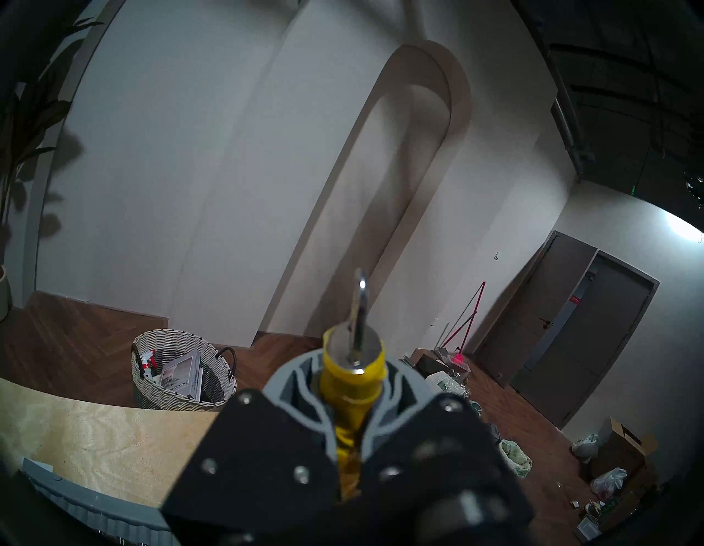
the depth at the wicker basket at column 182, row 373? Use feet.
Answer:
3.1
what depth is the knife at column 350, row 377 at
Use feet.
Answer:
0.3
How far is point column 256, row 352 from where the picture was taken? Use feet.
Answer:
5.4
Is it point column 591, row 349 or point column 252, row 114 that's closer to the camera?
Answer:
point column 252, row 114
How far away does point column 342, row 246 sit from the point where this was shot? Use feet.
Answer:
6.3
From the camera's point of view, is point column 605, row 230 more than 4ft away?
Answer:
Yep
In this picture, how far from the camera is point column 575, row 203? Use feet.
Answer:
10.5
